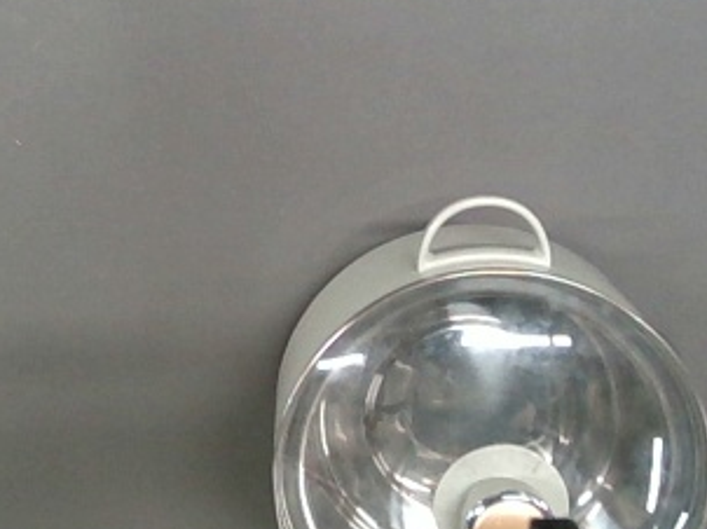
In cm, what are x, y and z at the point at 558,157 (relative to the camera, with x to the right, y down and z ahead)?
(13.3, -7.0, 59.9)

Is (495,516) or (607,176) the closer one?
(495,516)

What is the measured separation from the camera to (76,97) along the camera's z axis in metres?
0.579

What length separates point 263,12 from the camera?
57.2 centimetres

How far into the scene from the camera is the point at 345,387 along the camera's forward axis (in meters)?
0.564

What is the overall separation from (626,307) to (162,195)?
298 millimetres

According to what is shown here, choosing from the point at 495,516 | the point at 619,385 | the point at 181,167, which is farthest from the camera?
the point at 181,167

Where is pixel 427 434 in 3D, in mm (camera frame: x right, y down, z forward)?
(48, 113, 613)

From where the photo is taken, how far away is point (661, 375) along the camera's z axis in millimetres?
508

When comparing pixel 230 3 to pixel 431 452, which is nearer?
pixel 230 3

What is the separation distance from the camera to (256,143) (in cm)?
58.9

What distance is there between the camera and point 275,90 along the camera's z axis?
58.2cm

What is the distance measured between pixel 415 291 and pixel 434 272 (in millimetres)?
14

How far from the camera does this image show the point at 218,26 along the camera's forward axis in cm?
57.3

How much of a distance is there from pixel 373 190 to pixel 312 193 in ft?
0.131

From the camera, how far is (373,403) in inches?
23.34

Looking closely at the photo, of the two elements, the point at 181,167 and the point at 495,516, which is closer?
the point at 495,516

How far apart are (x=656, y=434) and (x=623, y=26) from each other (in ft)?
0.835

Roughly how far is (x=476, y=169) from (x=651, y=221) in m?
0.122

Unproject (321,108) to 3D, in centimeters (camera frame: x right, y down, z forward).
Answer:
(-2.1, -10.2, 58.6)

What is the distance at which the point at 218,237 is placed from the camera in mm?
601

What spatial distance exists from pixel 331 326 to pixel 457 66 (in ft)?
0.639

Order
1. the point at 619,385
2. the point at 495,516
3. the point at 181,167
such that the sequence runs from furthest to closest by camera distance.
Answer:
the point at 181,167, the point at 619,385, the point at 495,516
